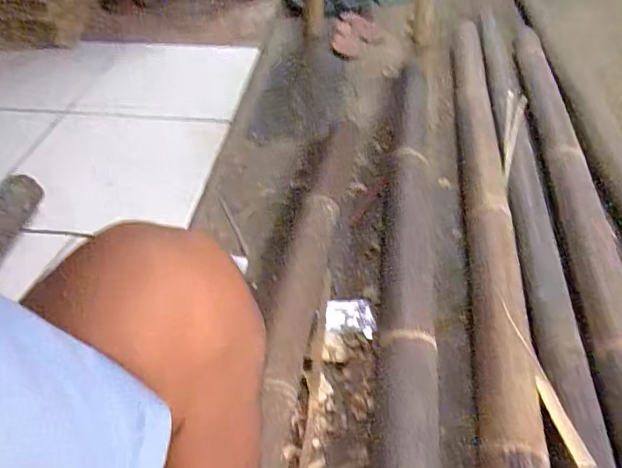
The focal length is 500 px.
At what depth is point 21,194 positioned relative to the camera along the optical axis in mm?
889

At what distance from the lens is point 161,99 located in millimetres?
1173

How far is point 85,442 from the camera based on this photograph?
0.697ft

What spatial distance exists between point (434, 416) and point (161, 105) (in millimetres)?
897

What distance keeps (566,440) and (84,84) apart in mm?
1131

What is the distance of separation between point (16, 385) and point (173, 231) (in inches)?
5.26

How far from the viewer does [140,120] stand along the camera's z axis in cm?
117.9

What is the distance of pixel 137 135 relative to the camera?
120.1cm

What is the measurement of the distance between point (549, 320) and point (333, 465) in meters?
0.367

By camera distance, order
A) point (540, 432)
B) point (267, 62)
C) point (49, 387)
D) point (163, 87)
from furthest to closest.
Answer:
point (267, 62) > point (163, 87) > point (540, 432) > point (49, 387)

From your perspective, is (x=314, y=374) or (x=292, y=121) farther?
(x=292, y=121)

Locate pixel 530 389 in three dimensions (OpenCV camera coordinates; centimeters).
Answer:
(28.2, 19.9, 64.9)

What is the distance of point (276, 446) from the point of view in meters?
0.617

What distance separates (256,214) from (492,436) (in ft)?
1.839

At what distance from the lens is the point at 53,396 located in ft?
0.678

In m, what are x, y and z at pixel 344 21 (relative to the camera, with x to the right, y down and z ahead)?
(0.100, -0.646, 1.535)

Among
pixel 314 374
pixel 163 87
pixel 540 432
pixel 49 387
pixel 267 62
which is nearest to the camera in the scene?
pixel 49 387

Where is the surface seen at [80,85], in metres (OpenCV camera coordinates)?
(-0.518, -0.334, 1.135)

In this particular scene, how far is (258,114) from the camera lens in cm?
124.7

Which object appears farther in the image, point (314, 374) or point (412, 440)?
point (314, 374)

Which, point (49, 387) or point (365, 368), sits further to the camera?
point (365, 368)

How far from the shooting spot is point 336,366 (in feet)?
2.431

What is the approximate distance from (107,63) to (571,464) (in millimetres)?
1134
